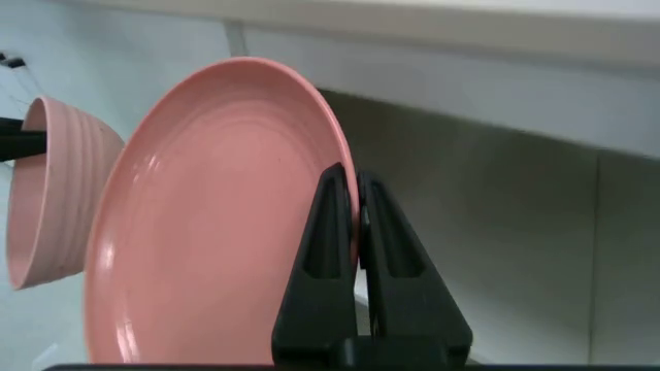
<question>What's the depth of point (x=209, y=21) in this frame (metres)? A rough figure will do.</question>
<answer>Approximately 0.25 metres</answer>
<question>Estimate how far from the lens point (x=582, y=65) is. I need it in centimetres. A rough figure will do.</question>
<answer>Approximately 13 centimetres</answer>
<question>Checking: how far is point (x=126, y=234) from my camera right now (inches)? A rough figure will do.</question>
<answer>Approximately 7 inches</answer>
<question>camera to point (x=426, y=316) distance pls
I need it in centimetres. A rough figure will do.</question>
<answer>Approximately 7 centimetres</answer>
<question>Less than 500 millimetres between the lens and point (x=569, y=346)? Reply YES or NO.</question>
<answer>YES</answer>
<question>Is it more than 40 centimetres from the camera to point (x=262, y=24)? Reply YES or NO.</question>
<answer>NO</answer>
